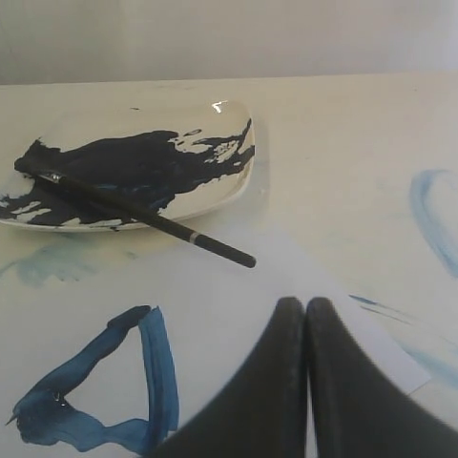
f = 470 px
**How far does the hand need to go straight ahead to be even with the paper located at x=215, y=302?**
7.2 inches

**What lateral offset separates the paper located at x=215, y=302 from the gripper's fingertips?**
2.2 inches to the left

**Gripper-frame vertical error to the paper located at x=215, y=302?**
4.1 inches down

